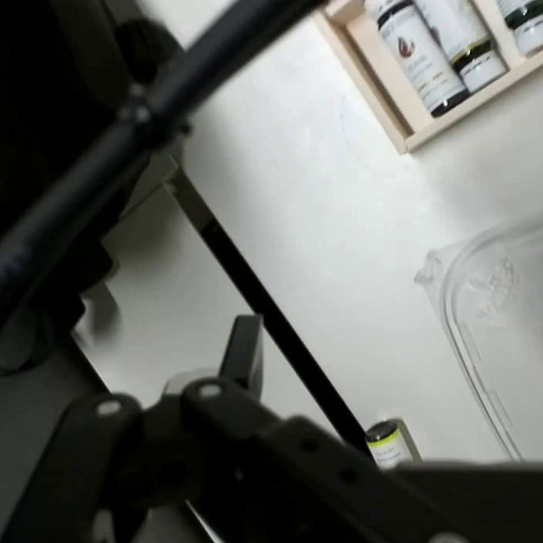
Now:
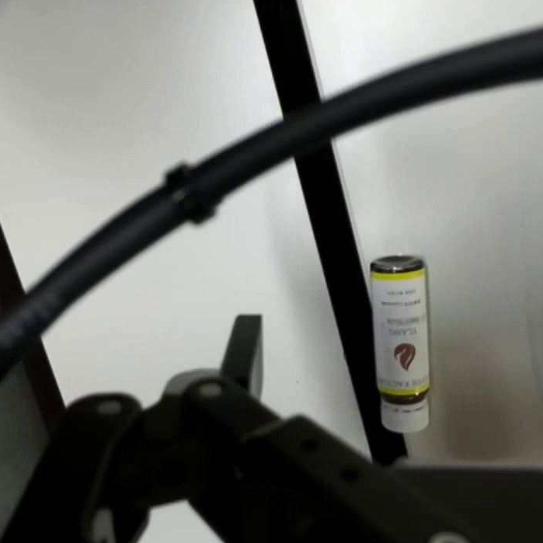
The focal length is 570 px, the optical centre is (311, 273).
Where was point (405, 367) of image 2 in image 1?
hidden
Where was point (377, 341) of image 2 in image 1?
hidden
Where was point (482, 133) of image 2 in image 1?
[402, 334]
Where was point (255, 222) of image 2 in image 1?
hidden
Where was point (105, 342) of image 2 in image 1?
hidden
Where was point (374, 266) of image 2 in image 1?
[365, 436]
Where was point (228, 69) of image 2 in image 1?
hidden
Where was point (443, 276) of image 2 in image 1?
[416, 425]
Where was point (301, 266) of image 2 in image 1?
hidden
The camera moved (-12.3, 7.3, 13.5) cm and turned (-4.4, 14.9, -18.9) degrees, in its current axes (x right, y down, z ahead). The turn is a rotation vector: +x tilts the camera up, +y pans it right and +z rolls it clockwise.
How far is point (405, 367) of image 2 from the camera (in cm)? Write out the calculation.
Same point in image 1: hidden, so can't triangulate
Estimated depth ≈ 25.2 cm
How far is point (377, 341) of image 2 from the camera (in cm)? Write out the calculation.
Same point in image 1: hidden, so can't triangulate
Estimated depth ≈ 25.4 cm
